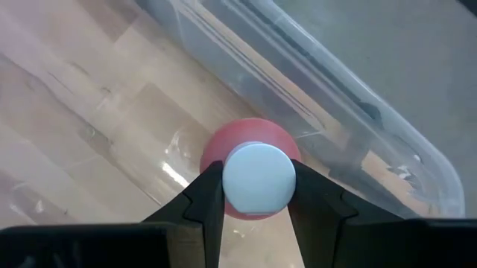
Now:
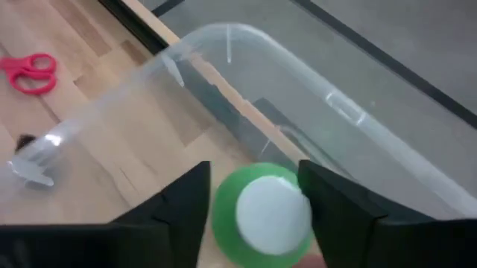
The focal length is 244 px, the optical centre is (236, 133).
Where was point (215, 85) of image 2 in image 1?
out of view
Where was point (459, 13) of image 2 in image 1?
out of view
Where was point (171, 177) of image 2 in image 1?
[104, 76]
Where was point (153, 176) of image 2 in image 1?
[85, 76]
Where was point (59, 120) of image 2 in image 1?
out of view
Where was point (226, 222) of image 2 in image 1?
moved
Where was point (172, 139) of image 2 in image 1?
[98, 36]
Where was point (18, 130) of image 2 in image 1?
out of view
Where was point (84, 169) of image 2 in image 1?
[11, 76]
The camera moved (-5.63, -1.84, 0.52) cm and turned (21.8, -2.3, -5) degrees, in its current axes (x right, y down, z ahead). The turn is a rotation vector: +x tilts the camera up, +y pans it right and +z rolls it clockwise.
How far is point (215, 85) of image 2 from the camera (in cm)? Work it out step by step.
In image 1: out of view, so can't triangulate
Depth by eye ≈ 28.7 cm
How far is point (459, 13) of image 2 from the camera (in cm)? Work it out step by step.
In image 1: out of view, so can't triangulate
Depth by eye ≈ 148.0 cm
